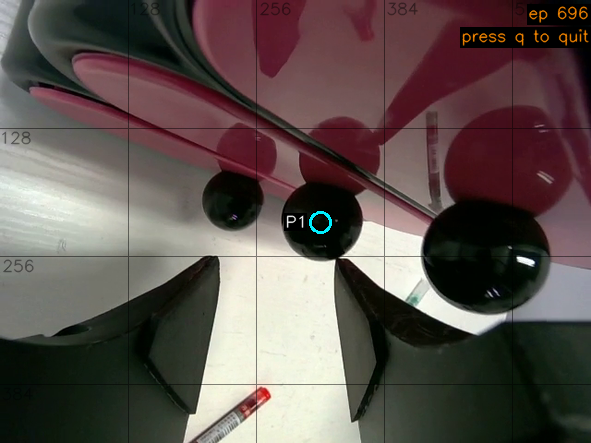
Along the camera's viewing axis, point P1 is 129 mm out.
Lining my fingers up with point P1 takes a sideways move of 17 mm to the right.
